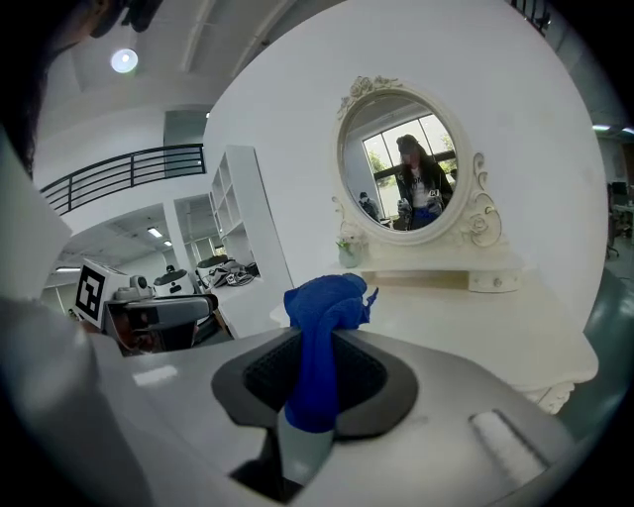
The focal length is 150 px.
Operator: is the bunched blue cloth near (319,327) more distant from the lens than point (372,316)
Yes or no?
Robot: no
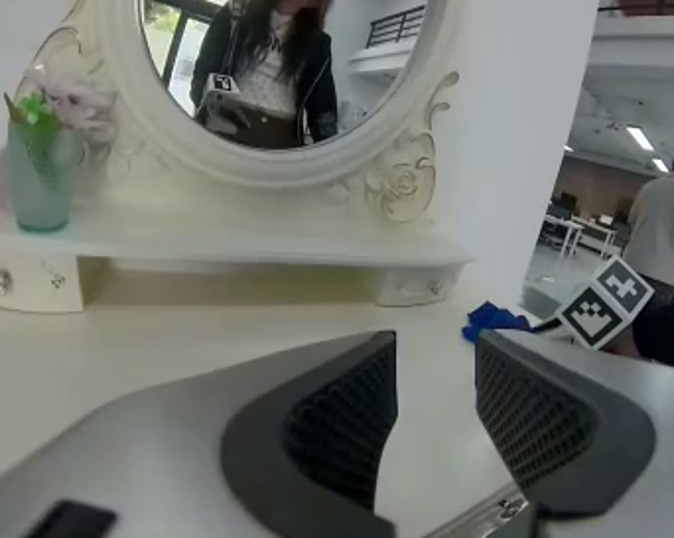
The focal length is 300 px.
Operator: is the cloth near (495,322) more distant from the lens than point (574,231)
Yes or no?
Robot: no
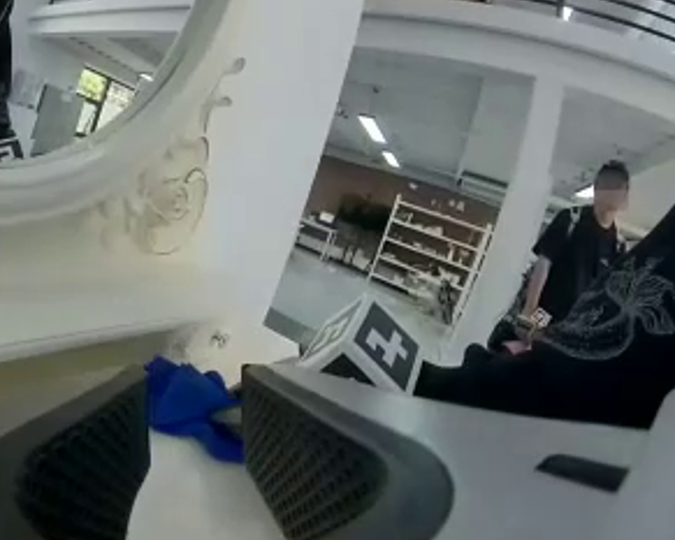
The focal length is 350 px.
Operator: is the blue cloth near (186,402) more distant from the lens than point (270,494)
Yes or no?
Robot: yes
